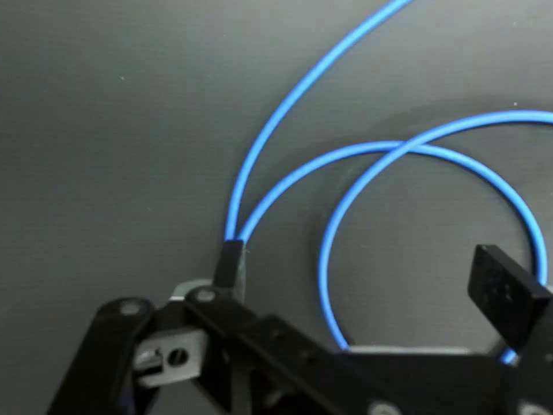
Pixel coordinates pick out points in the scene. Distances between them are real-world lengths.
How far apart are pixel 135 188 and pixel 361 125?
0.481 ft

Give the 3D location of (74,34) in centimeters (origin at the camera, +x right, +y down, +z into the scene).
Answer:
(-11.7, -10.1, 24.8)

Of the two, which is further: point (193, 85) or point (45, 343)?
point (45, 343)

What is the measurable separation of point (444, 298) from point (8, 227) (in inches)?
11.55

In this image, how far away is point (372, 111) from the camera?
0.816 feet

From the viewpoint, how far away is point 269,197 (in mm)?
263

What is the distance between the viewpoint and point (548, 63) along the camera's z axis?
0.236m

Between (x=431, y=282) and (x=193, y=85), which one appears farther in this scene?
(x=431, y=282)

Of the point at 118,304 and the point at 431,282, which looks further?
the point at 431,282

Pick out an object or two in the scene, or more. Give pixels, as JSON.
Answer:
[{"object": "cable", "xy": [508, 117]}]

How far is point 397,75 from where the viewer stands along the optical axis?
242 millimetres

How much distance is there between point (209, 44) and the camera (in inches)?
9.64

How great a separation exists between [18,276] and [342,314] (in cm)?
22.4

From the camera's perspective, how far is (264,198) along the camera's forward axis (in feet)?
0.866

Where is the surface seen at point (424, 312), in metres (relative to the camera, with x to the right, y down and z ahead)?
(0.099, 0.071, 0.282)

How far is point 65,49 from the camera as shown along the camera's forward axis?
25.1 cm

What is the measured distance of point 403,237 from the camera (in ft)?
0.881

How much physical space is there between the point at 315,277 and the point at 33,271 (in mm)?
193
